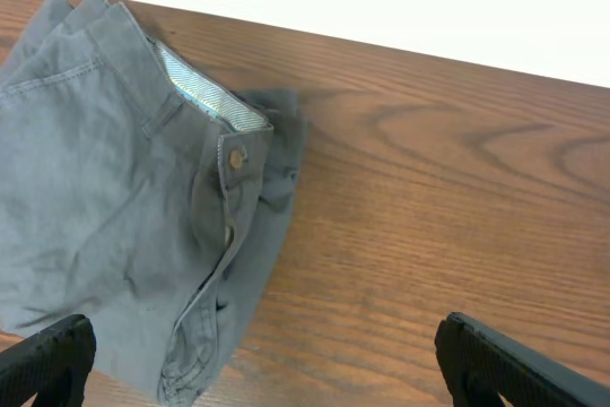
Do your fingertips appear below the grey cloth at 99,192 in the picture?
Yes.
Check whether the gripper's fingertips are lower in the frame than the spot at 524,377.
No.
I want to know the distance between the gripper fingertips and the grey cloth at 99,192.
23.2 cm.
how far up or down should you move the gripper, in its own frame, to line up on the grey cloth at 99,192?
Down 4.5 cm.
